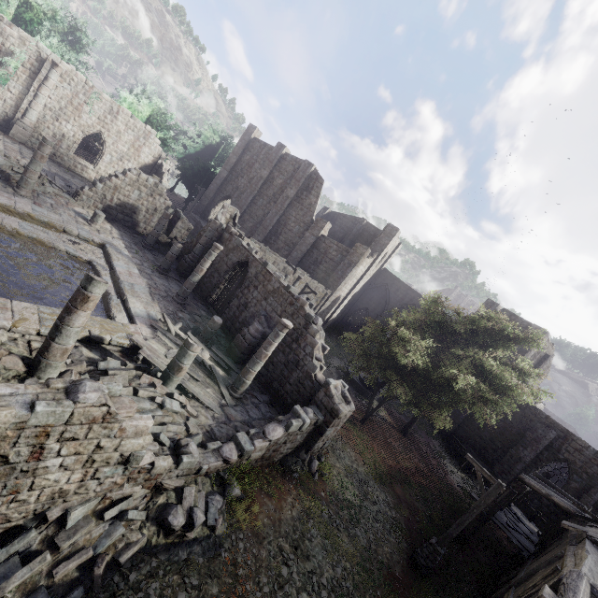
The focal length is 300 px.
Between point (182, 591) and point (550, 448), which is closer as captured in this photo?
point (182, 591)

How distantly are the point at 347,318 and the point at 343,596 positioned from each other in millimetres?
30021

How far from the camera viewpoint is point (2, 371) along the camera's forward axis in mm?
6746

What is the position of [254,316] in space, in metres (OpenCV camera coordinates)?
(-2.49, 0.97, 16.78)

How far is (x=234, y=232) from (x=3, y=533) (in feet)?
56.2

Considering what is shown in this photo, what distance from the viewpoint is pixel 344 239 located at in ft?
127

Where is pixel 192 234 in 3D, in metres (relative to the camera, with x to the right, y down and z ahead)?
(-11.78, -7.11, 33.22)

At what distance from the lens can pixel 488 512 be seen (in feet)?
48.6

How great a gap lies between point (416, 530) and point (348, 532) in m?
4.90

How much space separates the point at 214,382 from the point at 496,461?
26361 millimetres

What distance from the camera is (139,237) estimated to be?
2200 centimetres

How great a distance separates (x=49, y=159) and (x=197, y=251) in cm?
1576

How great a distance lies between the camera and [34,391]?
4.90 metres

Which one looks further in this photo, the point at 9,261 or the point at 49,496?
the point at 9,261

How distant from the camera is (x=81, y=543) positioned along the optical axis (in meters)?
6.11

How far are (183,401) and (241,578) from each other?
499cm

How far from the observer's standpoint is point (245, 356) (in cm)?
1563

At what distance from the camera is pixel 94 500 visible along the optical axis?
6.57 meters

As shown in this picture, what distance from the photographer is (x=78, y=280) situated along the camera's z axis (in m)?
13.0

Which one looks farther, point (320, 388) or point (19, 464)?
point (320, 388)

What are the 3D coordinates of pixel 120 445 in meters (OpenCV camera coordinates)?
(-3.69, 3.01, 6.16)

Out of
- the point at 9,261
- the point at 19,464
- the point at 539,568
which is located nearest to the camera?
the point at 19,464

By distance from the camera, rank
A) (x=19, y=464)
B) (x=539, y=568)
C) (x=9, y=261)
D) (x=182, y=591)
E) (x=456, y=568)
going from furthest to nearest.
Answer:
(x=456, y=568)
(x=9, y=261)
(x=539, y=568)
(x=182, y=591)
(x=19, y=464)
